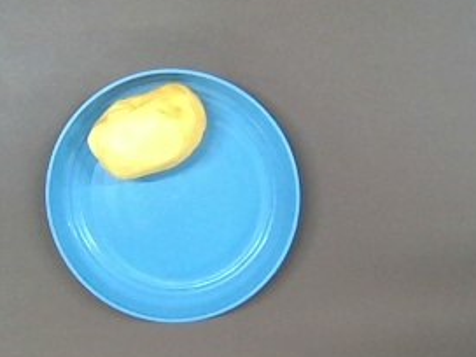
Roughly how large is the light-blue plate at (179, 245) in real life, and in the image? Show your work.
Physical size ≈ 20.0 cm
Edge pixels: (46, 195), (300, 195)
Apparent size = 300 − 46 = 254 px
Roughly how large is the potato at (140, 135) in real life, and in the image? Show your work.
Physical size ≈ 8.9 cm
Edge pixels: (93, 152), (205, 113)
Apparent size = √((205 − 93)² + (152 − 113)²) = 119 px
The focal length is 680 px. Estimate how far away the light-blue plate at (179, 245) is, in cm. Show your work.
Distance from the camera = focal length × physical size / apparent size = 680 × 20.0 / 254 = 53.5 cm
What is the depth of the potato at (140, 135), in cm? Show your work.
Distance from the camera = focal length × physical size / apparent size = 680 × 8.9 / 119 = 50.9 cm
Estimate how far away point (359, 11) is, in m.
0.532
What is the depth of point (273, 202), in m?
0.540
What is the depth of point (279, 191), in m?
0.537
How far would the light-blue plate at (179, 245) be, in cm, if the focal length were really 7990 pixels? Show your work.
Distance from the camera = focal length × physical size / apparent size = 7990 × 20.0 / 254 = 629.1 cm
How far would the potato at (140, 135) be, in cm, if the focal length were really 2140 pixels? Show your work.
Distance from the camera = focal length × physical size / apparent size = 2140 × 8.9 / 119 = 160.1 cm
